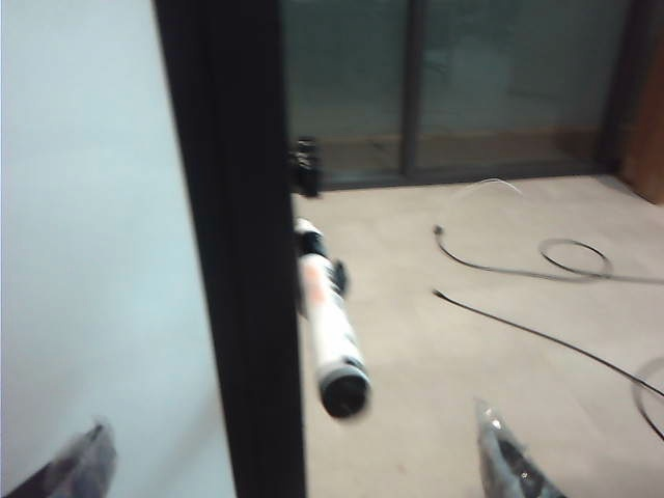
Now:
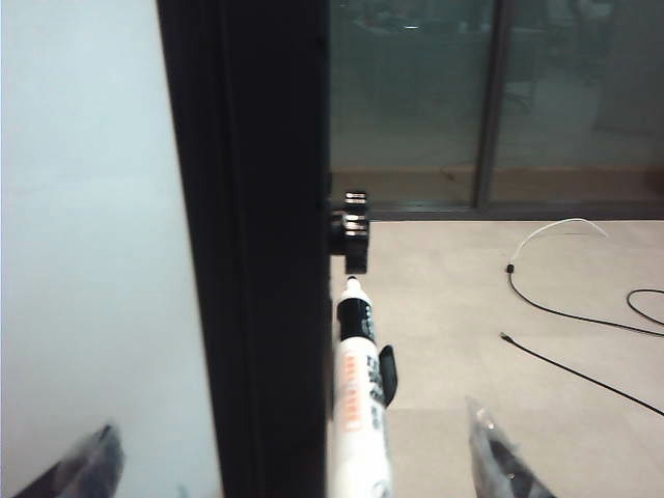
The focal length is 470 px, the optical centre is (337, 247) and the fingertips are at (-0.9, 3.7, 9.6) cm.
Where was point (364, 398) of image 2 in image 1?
[326, 290]
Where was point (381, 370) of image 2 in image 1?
[336, 276]
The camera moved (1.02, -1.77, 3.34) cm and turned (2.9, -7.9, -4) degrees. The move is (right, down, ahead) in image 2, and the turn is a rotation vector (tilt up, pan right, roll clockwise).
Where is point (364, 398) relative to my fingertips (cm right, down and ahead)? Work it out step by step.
Match in image 1: (326, 290)
Lens distortion: small
With the camera's turn undone = (326, 290) rotated by (-2.9, 7.9, 4) degrees = (387, 316)
Parallax in y = 316 − 398 = -82 px
Pixels from centre = 316 − 247 = 69 px
Depth = (focal length × move down − pixels from centre × move ahead) ÷ parallax = (470 × (-1.77) − 69 × 3.34) ÷ (-82) = (-831.9 − 230.46) ÷ (-82) = -1062.36 ÷ (-82) = 13.0 cm
Right of the camera = (x − centre x) × depth ÷ focal length = (364 − 337) × 13.0 ÷ 470 = 0.7 cm
Down from the camera = (y − centre y) × depth ÷ focal length = (398 − 247) × 13.0 ÷ 470 = 4.2 cm
From the fingertips = (right, down, depth) − fingertips = (0.7, 4.2, 13.0) − (-0.9, 3.7, 9.6) = (1.6, 0.5, 3.4) cm
Would the fingertips close on that exact spot? no
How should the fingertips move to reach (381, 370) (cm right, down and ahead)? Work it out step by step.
Match in image 1: (336, 276)
Lens distortion: small
With the camera's turn undone = (336, 276) rotated by (-2.9, 7.9, 4) degrees = (398, 303)
Parallax in y = 303 − 370 = -67 px
Pixels from centre = 303 − 247 = 56 px
Depth = (focal length × move down − pixels from centre × move ahead) ÷ parallax = (470 × (-1.77) − 56 × 3.34) ÷ (-67) = (-831.9 − 187.04) ÷ (-67) = -1018.94 ÷ (-67) = 15.2 cm
Right of the camera = (x − centre x) × depth ÷ focal length = (381 − 337) × 15.2 ÷ 470 = 1.4 cm
Down from the camera = (y − centre y) × depth ÷ focal length = (370 − 247) × 15.2 ÷ 470 = 4.0 cm
From the fingertips = (right, down, depth) − fingertips = (1.4, 4.0, 15.2) − (-0.9, 3.7, 9.6) = (2.3, 0.3, 5.6) cm
Would the fingertips close on that exact spot? no
